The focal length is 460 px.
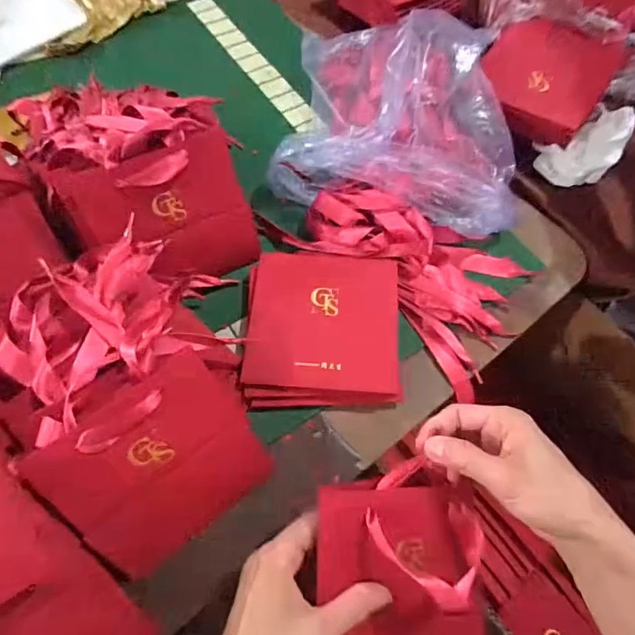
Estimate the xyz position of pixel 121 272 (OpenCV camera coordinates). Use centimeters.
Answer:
(-16.5, -3.7, 38.7)

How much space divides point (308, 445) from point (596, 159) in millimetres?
487

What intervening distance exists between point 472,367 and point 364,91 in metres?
0.368

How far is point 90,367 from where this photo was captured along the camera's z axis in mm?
347

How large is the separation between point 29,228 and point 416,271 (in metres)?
0.351

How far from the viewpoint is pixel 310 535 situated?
0.323 meters

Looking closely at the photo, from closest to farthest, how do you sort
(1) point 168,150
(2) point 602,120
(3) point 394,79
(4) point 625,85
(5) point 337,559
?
(5) point 337,559, (1) point 168,150, (3) point 394,79, (2) point 602,120, (4) point 625,85

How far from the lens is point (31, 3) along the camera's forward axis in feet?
2.074

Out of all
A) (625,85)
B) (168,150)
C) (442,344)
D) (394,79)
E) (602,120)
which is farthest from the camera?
(625,85)

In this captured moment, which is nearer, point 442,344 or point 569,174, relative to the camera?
point 442,344

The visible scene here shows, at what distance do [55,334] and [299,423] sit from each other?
0.217 meters

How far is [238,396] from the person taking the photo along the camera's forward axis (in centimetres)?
40.3

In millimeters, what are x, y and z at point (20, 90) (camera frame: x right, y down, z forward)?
(-390, -297, 608)

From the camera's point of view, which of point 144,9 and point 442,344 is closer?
point 442,344

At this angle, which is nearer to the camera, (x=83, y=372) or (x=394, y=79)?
(x=83, y=372)

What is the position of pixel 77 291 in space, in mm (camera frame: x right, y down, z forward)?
(-196, -21, 377)

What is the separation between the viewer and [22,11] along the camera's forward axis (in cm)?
62.5

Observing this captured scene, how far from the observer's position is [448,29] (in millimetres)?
551

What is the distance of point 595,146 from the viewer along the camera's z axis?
1.860ft

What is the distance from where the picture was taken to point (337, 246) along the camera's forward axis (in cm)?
47.2

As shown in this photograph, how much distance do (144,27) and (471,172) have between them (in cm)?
53.9

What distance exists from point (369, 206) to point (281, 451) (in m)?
0.263

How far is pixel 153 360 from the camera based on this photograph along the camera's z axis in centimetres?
33.7
